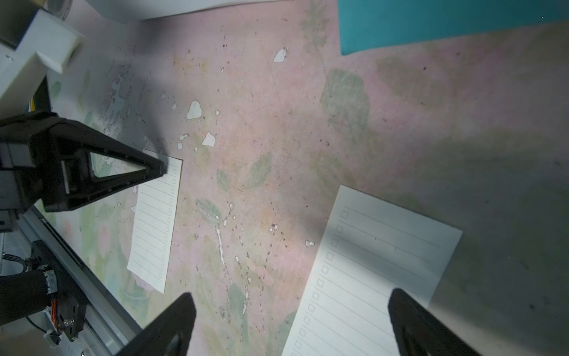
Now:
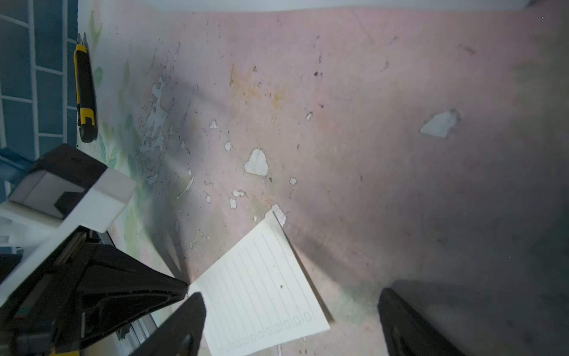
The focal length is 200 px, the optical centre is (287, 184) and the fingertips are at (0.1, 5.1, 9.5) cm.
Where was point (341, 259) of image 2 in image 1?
[248, 148]
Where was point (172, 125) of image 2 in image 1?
[129, 107]
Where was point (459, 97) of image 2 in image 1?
[285, 41]
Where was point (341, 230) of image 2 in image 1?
[246, 130]
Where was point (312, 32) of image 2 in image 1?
[219, 24]
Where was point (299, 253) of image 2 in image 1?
[225, 158]
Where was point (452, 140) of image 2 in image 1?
[286, 61]
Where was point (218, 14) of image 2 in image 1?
[164, 22]
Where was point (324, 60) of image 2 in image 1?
[227, 37]
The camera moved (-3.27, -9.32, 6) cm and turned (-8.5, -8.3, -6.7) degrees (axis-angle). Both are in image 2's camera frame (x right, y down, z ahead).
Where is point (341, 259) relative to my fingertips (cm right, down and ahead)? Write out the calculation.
Same point in image 1: (248, 148)
Lens distortion: small
Corrected for the turn = (248, 148) rotated by (8.5, 8.3, 6.7) degrees = (283, 114)
Parallax in y = 114 - 259 = -145 px
Pixels from centre = 114 - 184 = -70 px
Depth = (focal length * move down - pixels from centre * move ahead) / parallax = (200 * (-9.32) - (-70) * 6) / (-145) = (-1864 - (-420)) / (-145) = -1444 / (-145) = 10.0 cm
Right of the camera ≈ 2.7 cm
Down from the camera ≈ 3.5 cm
Offset = (right, down, depth) - fingertips = (2.7, 3.5, 10.0) - (0.1, 5.1, 9.5) = (2.6, -1.6, 0.5) cm
Between the fingers? maybe
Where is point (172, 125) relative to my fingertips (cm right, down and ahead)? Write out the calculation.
Same point in image 1: (129, 107)
Lens distortion: small
Corrected for the turn = (129, 107) rotated by (8.5, 8.3, 6.7) degrees = (173, 64)
Parallax in y = 64 - 125 = -61 px
Pixels from centre = 64 - 184 = -120 px
Depth = (focal length * move down - pixels from centre * move ahead) / parallax = (200 * (-9.32) - (-120) * 6) / (-61) = (-1864 - (-720)) / (-61) = -1144 / (-61) = 18.8 cm
Right of the camera ≈ -10.9 cm
Down from the camera ≈ -5.2 cm
Offset = (right, down, depth) - fingertips = (-10.9, -5.2, 18.8) - (0.1, 5.1, 9.5) = (-11.0, -10.3, 9.3) cm
Between the fingers? no
